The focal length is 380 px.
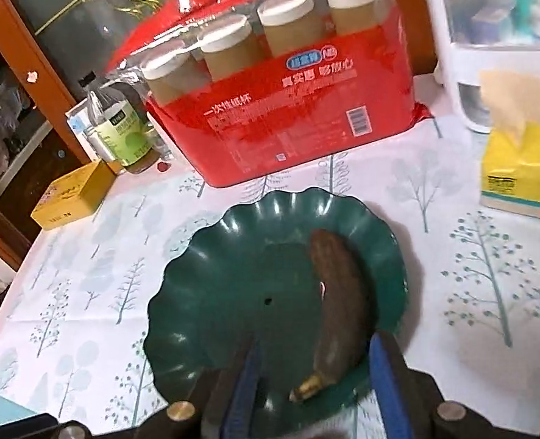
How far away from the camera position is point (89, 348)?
0.386 m

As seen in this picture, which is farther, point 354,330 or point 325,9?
point 325,9

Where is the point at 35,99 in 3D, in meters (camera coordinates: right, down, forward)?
(-0.514, -0.264, 0.661)

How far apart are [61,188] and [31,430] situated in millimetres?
573

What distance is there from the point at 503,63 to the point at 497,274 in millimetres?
192

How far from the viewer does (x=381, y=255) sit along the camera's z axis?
0.291 metres

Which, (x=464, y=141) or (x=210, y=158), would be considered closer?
(x=464, y=141)

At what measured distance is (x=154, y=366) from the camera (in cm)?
30.0

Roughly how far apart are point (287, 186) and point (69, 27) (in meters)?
0.523

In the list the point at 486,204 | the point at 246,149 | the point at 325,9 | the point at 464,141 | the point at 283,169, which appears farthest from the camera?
the point at 283,169

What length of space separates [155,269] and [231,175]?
0.146 meters

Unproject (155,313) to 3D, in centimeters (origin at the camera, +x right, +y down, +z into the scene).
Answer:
(-11.2, 8.9, 34.2)

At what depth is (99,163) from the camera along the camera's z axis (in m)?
0.633

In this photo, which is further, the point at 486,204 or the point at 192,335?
the point at 192,335

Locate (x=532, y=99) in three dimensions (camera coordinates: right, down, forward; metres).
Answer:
(0.218, -0.107, 0.248)

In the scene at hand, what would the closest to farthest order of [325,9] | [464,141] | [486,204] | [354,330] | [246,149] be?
1. [354,330]
2. [486,204]
3. [325,9]
4. [464,141]
5. [246,149]

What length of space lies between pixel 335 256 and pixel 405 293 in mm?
65

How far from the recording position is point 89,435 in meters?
0.066

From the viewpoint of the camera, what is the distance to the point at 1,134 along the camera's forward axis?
1285mm

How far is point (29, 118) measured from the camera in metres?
1.426

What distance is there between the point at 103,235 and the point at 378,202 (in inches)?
16.26

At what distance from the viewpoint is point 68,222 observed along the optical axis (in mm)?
634

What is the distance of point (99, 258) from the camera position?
0.501 meters
